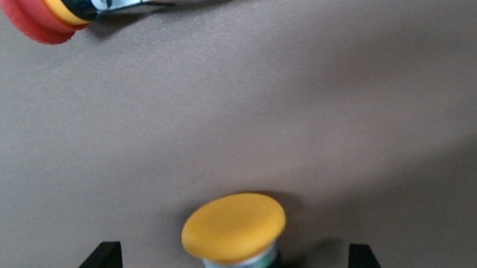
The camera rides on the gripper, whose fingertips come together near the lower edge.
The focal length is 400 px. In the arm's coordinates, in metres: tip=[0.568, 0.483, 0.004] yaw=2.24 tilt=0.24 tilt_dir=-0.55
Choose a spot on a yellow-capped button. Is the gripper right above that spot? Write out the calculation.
Yellow-capped button: at (234, 231)
Spot straight below the gripper: (240, 256)
Gap right in the picture ≈ 0.004 m
Gap up in the picture ≈ 0.023 m
Picture right, in the arm's axes = (cos(yaw), sin(yaw)) = (cos(2.24), sin(2.24)) = (-0.620, 0.784)
Picture up, in the arm's axes = (-sin(yaw), cos(yaw)) = (-0.784, -0.620)
Move = gap right × picture right + gap up × picture up = 0.004 × (-0.620, 0.784) + 0.023 × (-0.784, -0.620) = (-0.021, -0.011) m
Target = tip + move = (0.568, 0.483) + (-0.021, -0.011) = (0.547, 0.472) m
Distance to move = √((-0.021)² + (-0.011)²) = 0.024 m
Lined up (within 0.02 m)? 0.024 ≥ 0.02, so no
